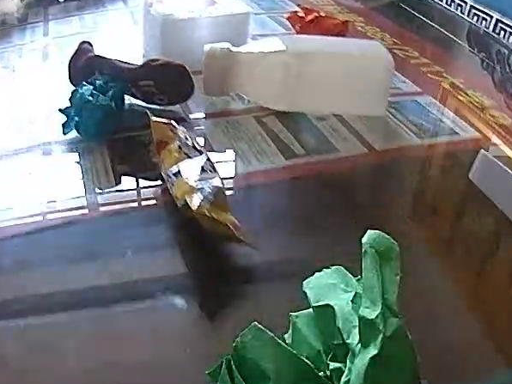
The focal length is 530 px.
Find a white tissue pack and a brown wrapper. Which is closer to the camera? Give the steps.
White tissue pack: at (179, 29), depth ≈ 39.2 cm
Brown wrapper: at (188, 173), depth ≈ 25.9 cm
Comparison: 25.9 < 39.2
Closer to the camera: brown wrapper
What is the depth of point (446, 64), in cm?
50.7
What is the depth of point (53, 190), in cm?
28.4
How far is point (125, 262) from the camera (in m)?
0.25
